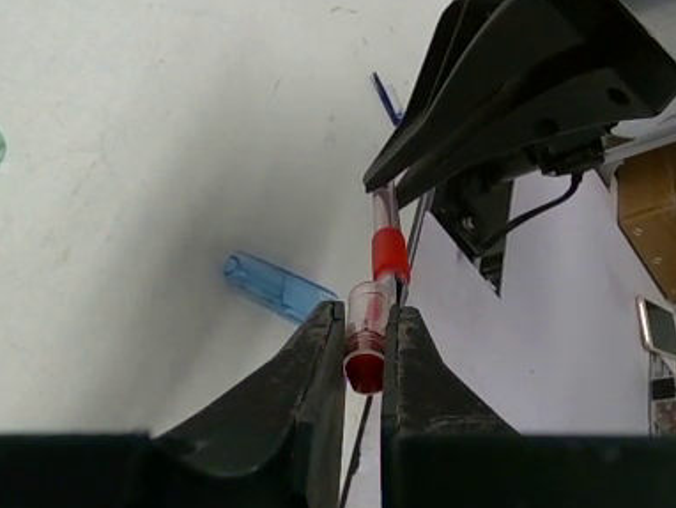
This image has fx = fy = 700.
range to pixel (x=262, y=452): 3 in
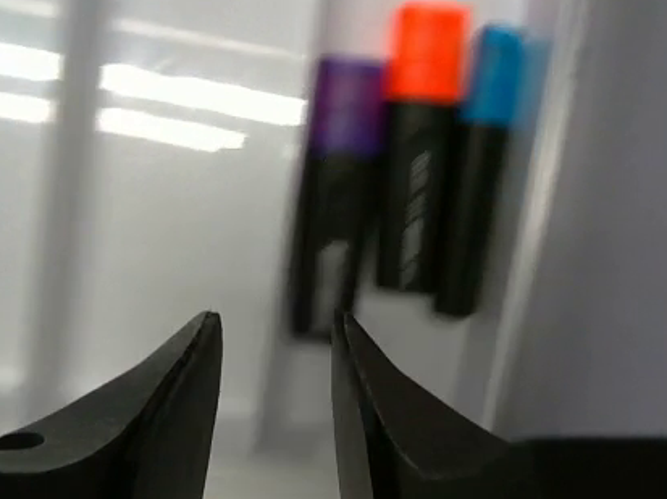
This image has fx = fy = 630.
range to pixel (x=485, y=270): 9 in
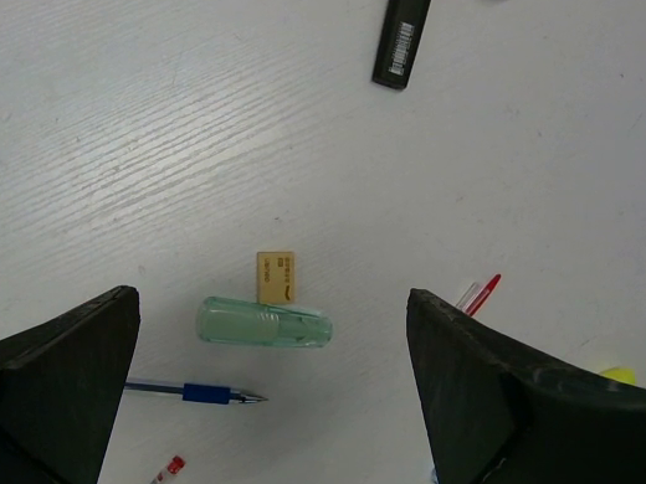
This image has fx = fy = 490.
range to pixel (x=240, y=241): 12 in
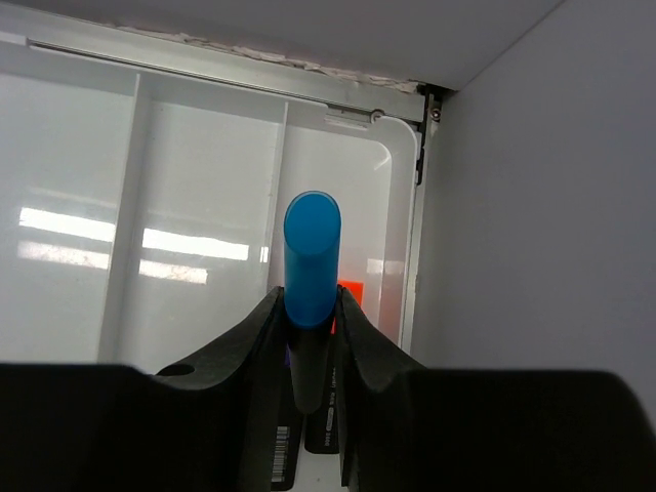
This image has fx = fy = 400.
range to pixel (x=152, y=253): 9 in
